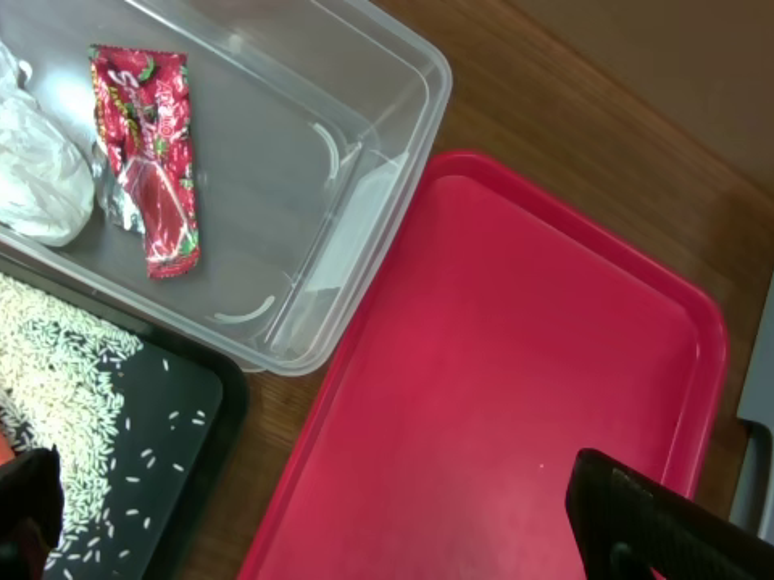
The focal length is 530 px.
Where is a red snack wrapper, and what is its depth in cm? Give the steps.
Pixel: (149, 153)
Edge pixels: (138, 50), (155, 278)
Span in pixels = √((155 - 138)² + (278 - 50)²) = 229 px
Actual span ≈ 13.6 cm
Distance = focal length · actual span / span in pixels = 530 · 13.6 / 229 = 31.5 cm
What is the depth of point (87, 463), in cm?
29.4
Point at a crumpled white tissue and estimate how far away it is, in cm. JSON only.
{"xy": [4, 153], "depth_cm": 26.0}
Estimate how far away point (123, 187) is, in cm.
29.9
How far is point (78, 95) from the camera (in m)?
0.31
